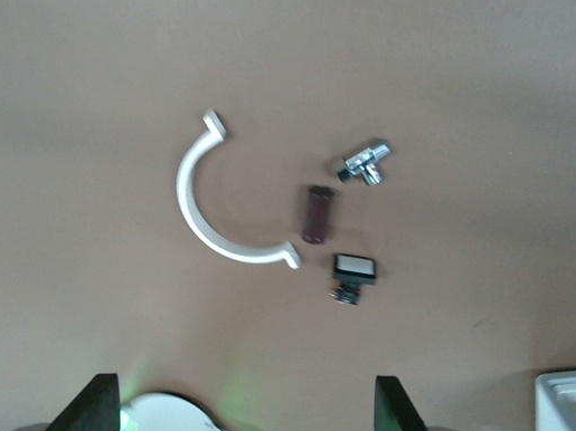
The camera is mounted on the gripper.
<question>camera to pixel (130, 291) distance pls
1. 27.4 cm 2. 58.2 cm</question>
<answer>2</answer>
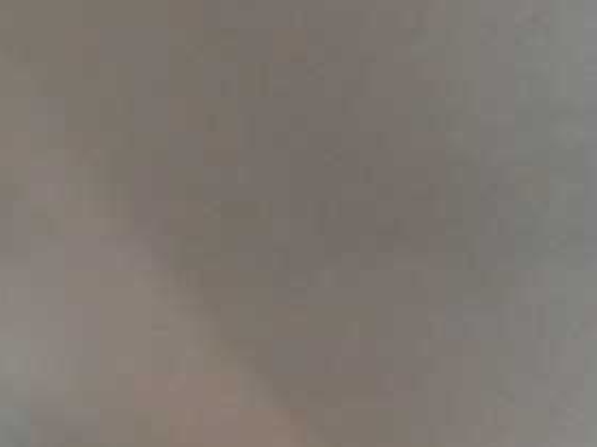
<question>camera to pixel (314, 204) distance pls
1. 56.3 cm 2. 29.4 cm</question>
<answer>2</answer>
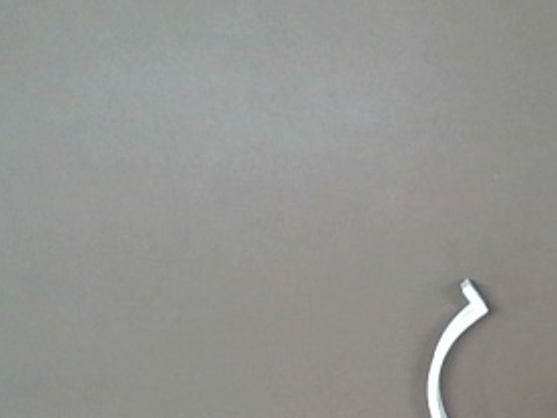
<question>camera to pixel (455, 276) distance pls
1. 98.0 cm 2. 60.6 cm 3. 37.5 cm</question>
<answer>2</answer>
